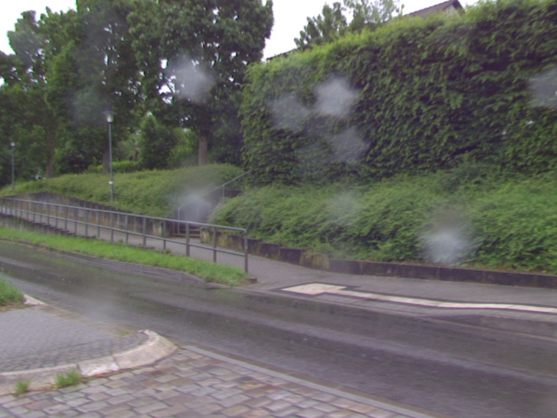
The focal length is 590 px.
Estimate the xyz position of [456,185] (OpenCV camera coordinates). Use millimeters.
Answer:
(4060, -504, 13102)

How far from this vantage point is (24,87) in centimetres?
3940

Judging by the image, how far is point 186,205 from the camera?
890 inches

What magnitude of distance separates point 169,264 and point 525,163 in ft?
27.7

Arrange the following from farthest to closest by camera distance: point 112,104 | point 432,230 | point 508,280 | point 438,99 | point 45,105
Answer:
point 45,105 > point 112,104 > point 438,99 > point 432,230 > point 508,280

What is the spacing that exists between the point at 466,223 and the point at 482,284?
1.34 meters

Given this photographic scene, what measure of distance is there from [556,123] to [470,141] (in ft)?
7.31

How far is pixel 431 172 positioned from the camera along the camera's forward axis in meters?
13.4

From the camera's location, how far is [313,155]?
17.5m

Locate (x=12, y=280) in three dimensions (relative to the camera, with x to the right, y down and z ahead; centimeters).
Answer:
(-402, 106, 955)

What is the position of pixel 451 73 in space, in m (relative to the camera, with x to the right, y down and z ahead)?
(4.17, -3.16, 13.75)

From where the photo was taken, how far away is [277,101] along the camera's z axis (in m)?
18.6

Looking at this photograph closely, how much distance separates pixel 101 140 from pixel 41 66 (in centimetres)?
965

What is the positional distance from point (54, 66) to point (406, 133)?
76.5 ft

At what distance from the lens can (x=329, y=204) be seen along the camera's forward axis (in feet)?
47.0

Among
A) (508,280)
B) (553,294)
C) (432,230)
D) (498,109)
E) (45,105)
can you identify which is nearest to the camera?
(553,294)

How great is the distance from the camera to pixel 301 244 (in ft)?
49.1

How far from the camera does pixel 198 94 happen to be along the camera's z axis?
928 inches

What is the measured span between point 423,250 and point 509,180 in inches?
106

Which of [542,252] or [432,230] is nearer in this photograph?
[542,252]

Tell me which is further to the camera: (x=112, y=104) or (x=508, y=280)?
(x=112, y=104)

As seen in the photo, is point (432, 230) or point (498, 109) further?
point (498, 109)

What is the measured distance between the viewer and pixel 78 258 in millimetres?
18716
